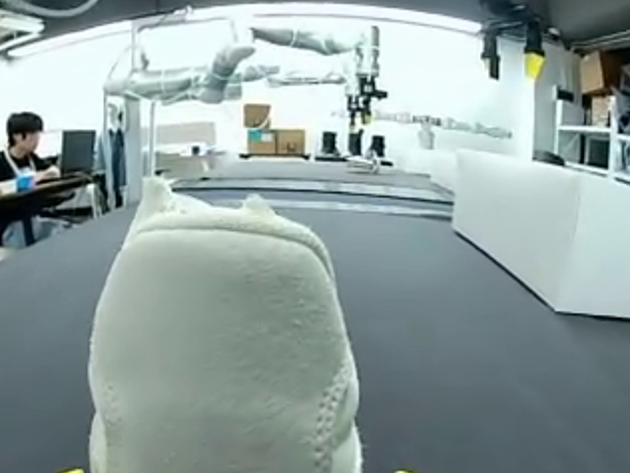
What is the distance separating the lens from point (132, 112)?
188.6cm

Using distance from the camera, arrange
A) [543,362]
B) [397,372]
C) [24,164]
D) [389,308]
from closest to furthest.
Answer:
[397,372], [543,362], [389,308], [24,164]

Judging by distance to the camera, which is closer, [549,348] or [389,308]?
[549,348]

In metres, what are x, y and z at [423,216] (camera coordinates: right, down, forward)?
(0.223, -0.047, 0.844)

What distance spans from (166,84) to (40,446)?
6.030 ft

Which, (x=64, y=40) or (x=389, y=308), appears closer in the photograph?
(x=389, y=308)

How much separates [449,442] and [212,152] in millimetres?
4556

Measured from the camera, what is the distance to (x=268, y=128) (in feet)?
14.40

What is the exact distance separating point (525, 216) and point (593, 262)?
113mm

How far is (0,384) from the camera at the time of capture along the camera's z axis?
0.19 metres

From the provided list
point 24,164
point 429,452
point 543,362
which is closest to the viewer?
point 429,452

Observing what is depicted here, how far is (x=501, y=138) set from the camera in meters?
4.02

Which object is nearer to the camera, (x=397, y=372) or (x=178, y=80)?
(x=397, y=372)

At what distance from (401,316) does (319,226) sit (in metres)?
0.35

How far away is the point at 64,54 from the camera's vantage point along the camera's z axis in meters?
4.31

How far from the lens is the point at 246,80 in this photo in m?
2.20

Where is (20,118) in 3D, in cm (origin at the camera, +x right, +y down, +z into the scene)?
(-164.5, -79.6, 195.8)

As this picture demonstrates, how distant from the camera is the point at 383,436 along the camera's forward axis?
0.618ft

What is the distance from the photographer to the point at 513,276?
1.567 ft

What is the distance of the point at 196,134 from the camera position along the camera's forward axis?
4.47 metres

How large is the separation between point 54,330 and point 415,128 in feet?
13.55

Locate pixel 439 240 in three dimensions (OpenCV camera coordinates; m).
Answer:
(0.193, 0.000, 0.631)

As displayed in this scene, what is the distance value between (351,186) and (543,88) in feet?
14.03
